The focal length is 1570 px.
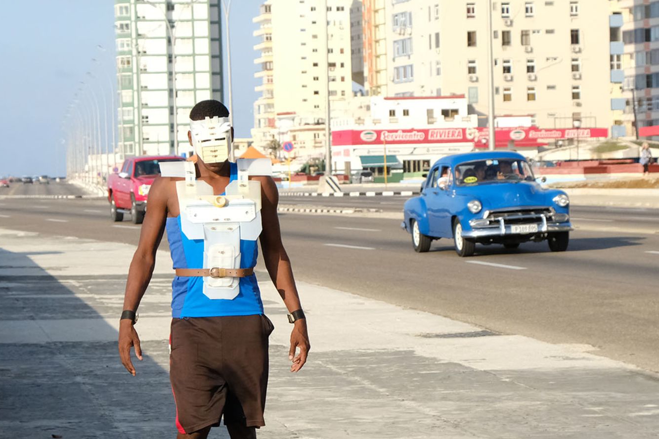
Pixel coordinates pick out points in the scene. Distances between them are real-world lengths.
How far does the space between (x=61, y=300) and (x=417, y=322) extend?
16.0 ft

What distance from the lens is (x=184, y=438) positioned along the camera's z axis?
5939 mm

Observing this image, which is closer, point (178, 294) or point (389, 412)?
point (178, 294)

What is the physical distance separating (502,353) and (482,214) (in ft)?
42.6

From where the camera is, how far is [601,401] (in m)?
9.87

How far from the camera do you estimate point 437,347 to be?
13.0 meters

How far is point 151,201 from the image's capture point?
6040mm

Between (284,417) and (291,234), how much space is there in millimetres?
25304

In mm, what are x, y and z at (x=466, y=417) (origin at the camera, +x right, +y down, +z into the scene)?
(813, 1174, 9314)

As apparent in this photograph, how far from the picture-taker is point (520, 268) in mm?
22864

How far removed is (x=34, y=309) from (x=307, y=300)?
3.01 meters

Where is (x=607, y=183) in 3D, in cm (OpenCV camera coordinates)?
(1297, -167, 7376)

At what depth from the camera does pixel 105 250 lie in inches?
1127

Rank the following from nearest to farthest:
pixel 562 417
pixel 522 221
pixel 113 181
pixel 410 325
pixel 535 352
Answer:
pixel 562 417
pixel 535 352
pixel 410 325
pixel 522 221
pixel 113 181

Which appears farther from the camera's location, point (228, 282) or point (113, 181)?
point (113, 181)

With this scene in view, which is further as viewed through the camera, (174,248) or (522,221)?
(522,221)

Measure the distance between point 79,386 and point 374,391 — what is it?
2044 mm

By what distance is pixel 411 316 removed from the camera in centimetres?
1574

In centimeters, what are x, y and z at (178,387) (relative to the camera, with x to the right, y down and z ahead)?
(-56, 62, 581)

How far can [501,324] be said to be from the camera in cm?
1534

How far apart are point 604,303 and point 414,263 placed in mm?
7892

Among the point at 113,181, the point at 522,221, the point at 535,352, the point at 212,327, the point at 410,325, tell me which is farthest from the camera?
the point at 113,181

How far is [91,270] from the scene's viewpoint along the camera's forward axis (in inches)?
906
